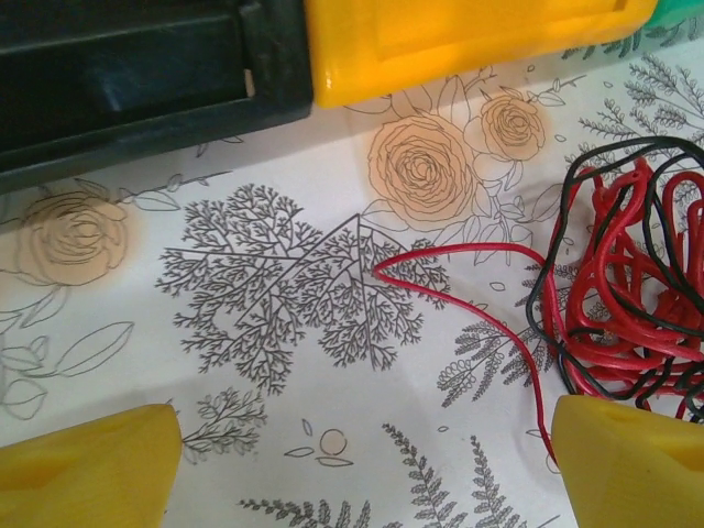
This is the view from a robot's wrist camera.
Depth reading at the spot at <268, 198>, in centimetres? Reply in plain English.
The z-distance from the camera to the spot at <268, 198> is 12.9 cm.
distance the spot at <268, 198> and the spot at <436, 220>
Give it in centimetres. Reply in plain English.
Taking depth into account, the spot at <268, 198> and the spot at <436, 220> are 5.4 cm apart.
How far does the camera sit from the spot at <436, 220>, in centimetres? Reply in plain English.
The spot at <436, 220> lies at roughly 14.2 cm from the camera.
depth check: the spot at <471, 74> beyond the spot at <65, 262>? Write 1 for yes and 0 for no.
1
